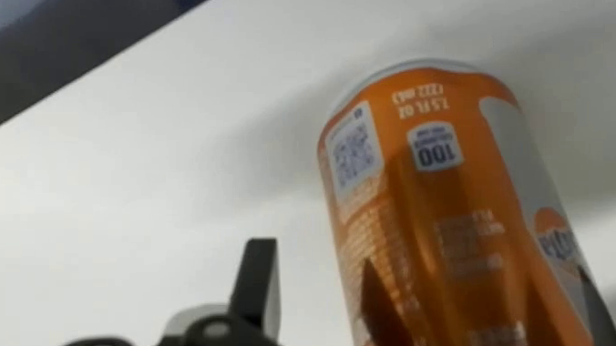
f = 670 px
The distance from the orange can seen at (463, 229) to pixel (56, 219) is 11.8 centimeters.
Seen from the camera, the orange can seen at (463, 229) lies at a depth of 14.0 centimeters.
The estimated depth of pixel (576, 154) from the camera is 20.3 centimeters.
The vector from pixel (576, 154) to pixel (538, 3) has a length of 6.2 centimeters.
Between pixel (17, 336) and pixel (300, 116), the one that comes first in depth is pixel (300, 116).
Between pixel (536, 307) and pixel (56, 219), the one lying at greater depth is pixel (56, 219).
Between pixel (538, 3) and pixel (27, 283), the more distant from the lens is pixel (27, 283).
